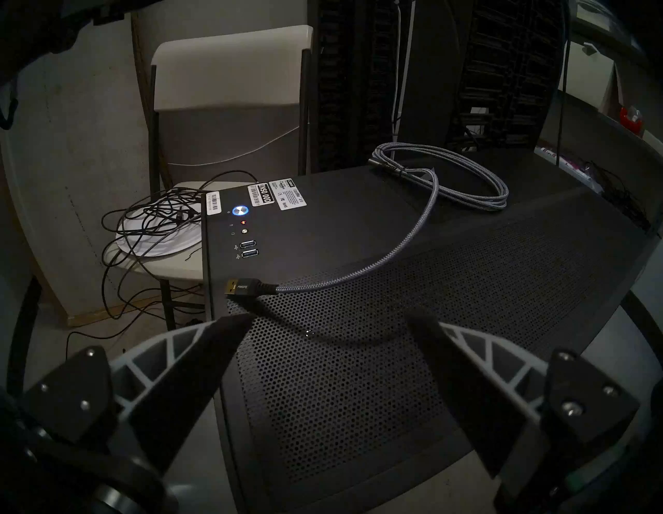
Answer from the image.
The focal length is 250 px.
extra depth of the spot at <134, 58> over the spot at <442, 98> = 20.9 centimeters.
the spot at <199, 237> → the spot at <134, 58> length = 61.2 centimeters.
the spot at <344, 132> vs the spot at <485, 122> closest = The spot at <485, 122>.
